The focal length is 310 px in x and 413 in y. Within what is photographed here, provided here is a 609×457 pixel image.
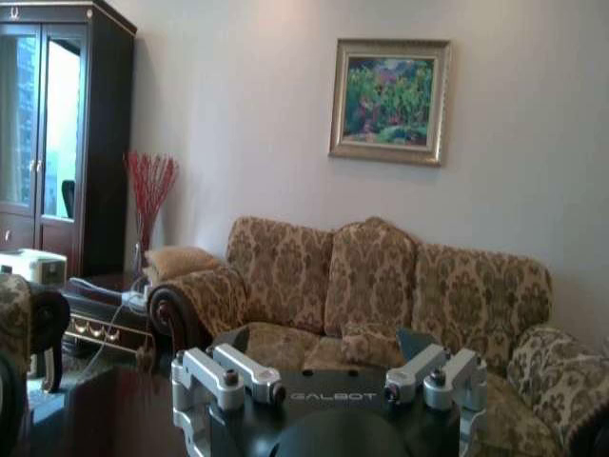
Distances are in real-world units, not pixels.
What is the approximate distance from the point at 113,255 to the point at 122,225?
0.694ft

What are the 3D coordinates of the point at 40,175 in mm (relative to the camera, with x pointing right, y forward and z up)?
(-2111, 2410, 330)

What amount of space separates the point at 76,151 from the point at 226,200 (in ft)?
3.765

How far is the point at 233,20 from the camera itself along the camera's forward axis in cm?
250.4

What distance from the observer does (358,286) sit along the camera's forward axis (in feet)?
6.498

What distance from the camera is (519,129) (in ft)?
6.818

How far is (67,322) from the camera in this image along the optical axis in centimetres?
137.9

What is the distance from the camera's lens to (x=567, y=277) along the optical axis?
79.55 inches

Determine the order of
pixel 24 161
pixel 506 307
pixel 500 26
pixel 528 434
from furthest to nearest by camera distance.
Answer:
1. pixel 24 161
2. pixel 500 26
3. pixel 506 307
4. pixel 528 434

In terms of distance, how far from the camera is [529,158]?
2.066 meters

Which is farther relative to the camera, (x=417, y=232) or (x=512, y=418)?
(x=417, y=232)

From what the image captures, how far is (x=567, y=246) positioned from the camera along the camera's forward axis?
2.020m

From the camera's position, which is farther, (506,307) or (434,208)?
(434,208)

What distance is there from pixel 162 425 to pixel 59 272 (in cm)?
182.8

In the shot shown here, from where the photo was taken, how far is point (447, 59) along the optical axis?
2139mm

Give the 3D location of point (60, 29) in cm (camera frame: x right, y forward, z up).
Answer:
(-191.2, 236.5, 116.4)

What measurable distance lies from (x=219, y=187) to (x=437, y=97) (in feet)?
5.709

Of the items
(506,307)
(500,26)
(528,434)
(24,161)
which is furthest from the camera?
(24,161)

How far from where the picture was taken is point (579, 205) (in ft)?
6.576

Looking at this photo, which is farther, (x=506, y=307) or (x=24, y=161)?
(x=24, y=161)

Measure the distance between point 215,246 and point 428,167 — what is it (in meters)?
1.723

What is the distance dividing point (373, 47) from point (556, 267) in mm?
1681

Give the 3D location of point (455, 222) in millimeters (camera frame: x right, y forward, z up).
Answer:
(1034, 2169, 51)
